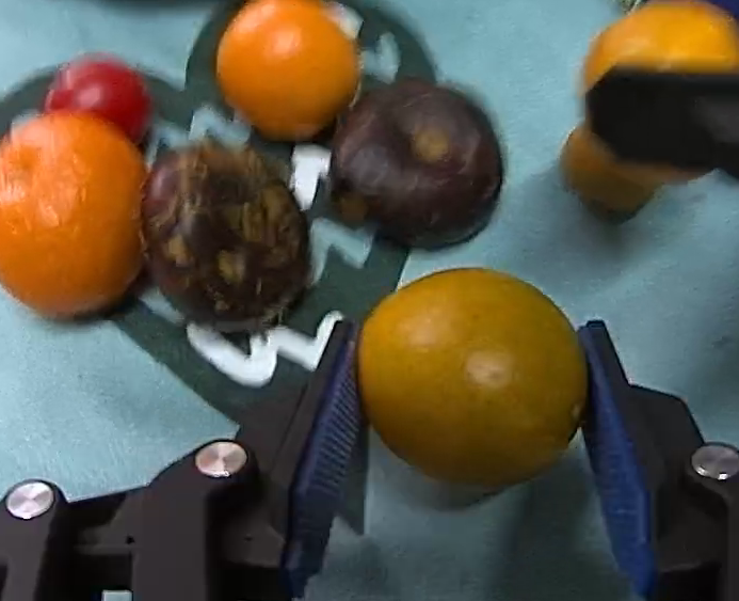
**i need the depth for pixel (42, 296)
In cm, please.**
around 13.2 cm

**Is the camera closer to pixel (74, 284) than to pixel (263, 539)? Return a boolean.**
false

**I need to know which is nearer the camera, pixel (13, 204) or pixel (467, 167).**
pixel (13, 204)

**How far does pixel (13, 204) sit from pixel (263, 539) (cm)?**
around 9.4 cm

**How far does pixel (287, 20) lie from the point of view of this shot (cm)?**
around 15.7 cm

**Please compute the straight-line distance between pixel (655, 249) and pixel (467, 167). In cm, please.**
around 5.8 cm

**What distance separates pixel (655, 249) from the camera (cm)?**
around 16.4 cm

